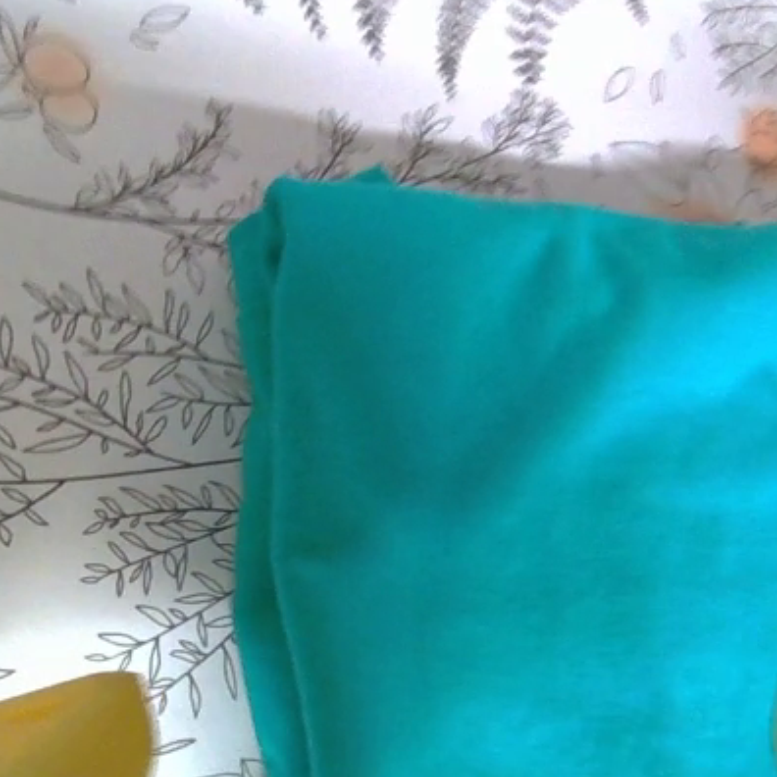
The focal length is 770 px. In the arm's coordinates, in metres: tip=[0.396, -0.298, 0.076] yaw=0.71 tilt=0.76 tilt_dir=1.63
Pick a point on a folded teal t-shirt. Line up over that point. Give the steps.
Folded teal t-shirt: at (601, 540)
Going straight down, the gripper lands at: (378, 669)
Offset right in the image ≈ 0.039 m
Offset up in the image ≈ 0.018 m
Image right, in the arm's axes = (cos(yaw), sin(yaw)) = (cos(0.71), sin(0.71)) = (0.758, 0.652)
Image up, in the arm's axes = (-sin(yaw), cos(yaw)) = (-0.652, 0.758)
Move = offset right * image right + offset up * image up = 0.039 * (0.758, 0.652) + 0.018 * (-0.652, 0.758) = (0.018, 0.039) m
Goal = tip + move = (0.396, -0.298) + (0.018, 0.039) = (0.414, -0.259) m
Length of the move = sqrt(0.018^2 + 0.039^2) = 0.043 m
Lined up before moving (within 0.02 m)? 0.043 >= 0.02, so no
